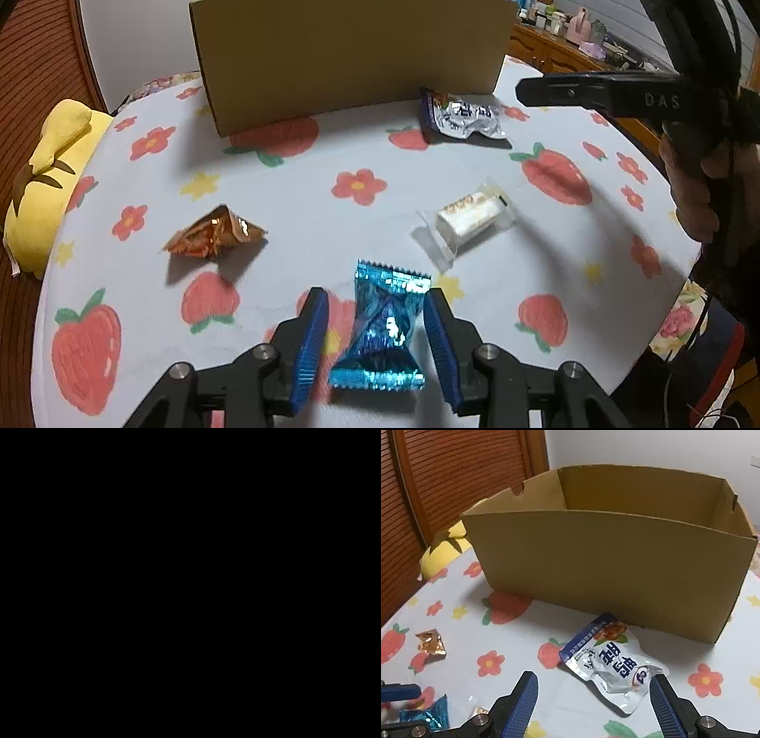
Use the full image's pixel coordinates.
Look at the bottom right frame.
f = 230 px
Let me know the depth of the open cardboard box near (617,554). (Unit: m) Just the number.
0.179
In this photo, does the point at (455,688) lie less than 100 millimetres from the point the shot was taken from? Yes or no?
no
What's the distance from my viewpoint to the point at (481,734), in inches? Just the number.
2.5
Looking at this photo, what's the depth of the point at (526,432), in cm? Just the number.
103.8
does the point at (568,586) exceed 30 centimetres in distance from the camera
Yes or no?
no
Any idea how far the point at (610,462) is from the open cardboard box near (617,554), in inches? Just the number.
78.8
